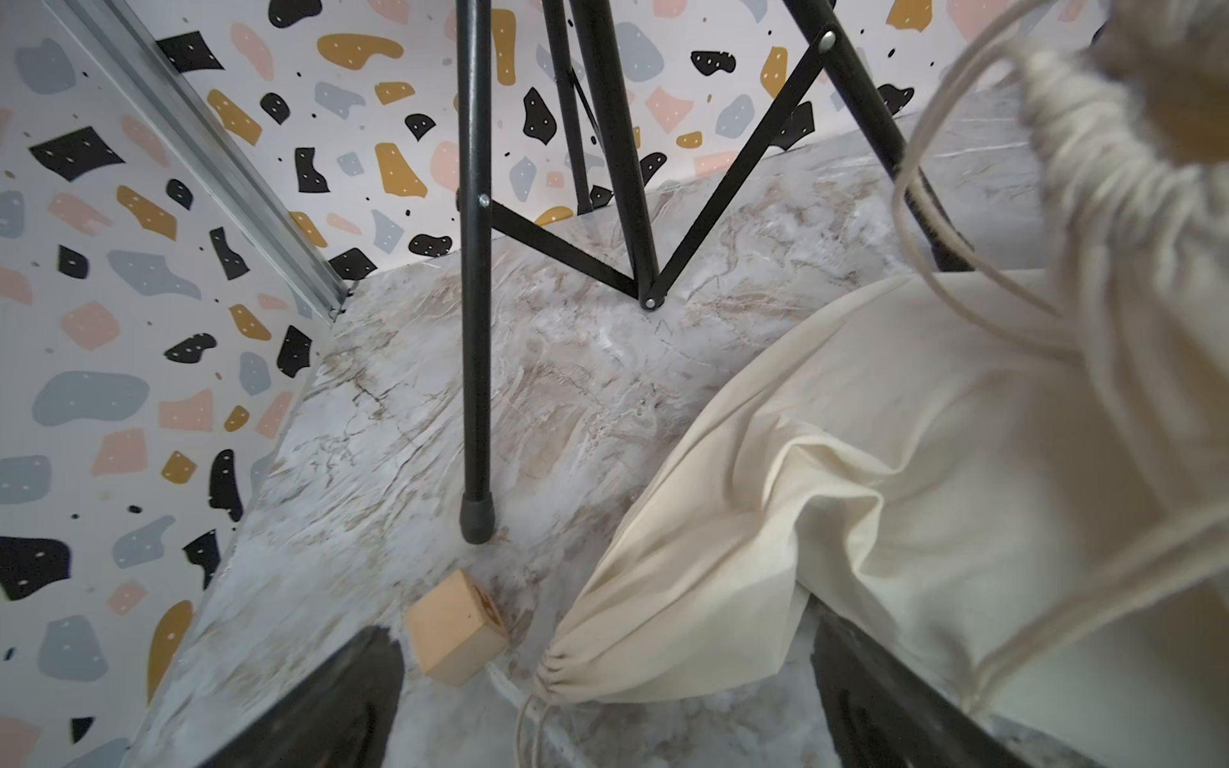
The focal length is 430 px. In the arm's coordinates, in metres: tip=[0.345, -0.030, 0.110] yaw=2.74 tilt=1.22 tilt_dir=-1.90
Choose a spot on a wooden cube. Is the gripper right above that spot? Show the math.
Wooden cube: pixel (455, 635)
Where the gripper would land: (662, 720)
Error right in the image ≈ -0.079 m
Error up in the image ≈ 0.026 m
Image right, in the arm's axes = (cos(yaw), sin(yaw)) = (cos(2.74), sin(2.74)) = (-0.920, 0.391)
Image up, in the arm's axes = (-sin(yaw), cos(yaw)) = (-0.391, -0.920)
Move = error right × image right + error up × image up = -0.079 × (-0.920, 0.391) + 0.026 × (-0.391, -0.920) = (0.063, -0.055) m
New position = tip + move = (0.345, -0.030) + (0.063, -0.055) = (0.408, -0.085) m
Distance to move = √(0.063² + (-0.055)²) = 0.084 m
Lined up (within 0.02 m)? 0.084 ≥ 0.02, so no
